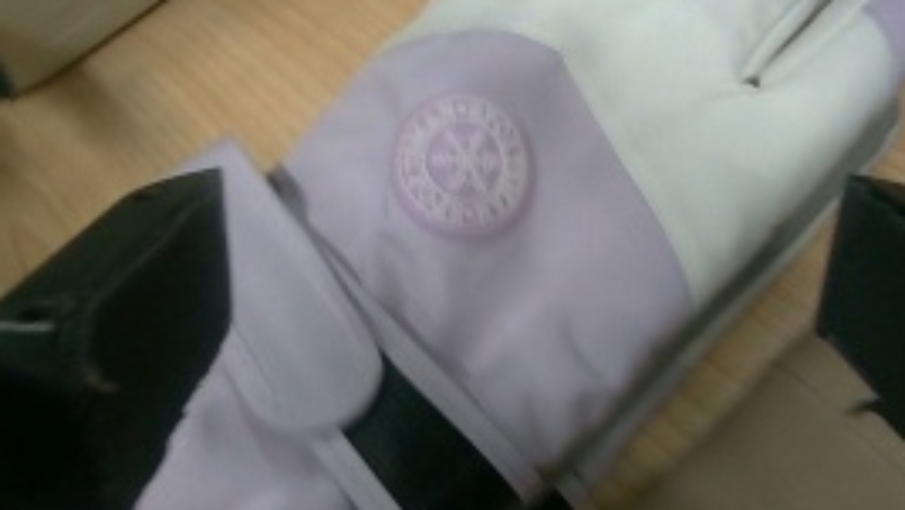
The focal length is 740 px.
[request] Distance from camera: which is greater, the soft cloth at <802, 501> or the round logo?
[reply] The soft cloth.
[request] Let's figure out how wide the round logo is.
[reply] Approx. 2.7cm.
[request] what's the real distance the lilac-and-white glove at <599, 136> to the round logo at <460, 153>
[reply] Approx. 2.9cm.
